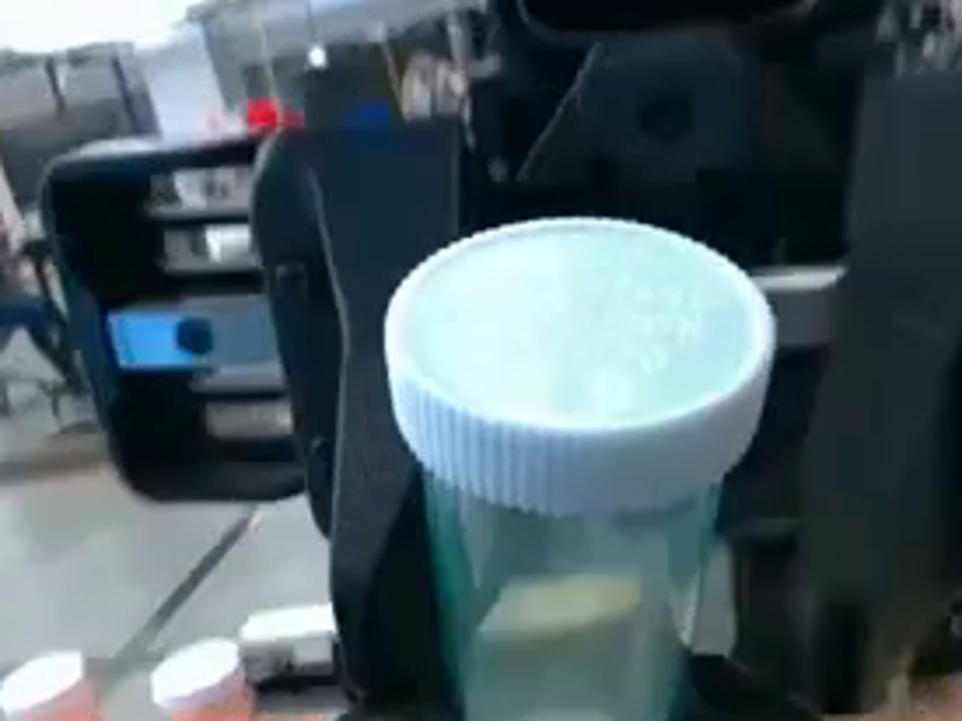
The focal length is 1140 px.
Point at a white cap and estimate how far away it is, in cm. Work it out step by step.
Position in the image: (578, 327)
Opposite edges: (390, 365), (767, 365)
Apparent size = 767 - 390 = 377 px
Physical size ≈ 2.5 cm
Depth = focal length * physical size / apparent size = 1140 * 2.5 / 377 = 7.6 cm
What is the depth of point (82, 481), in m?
4.732
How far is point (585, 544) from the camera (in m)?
0.080
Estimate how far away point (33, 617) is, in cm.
344.6
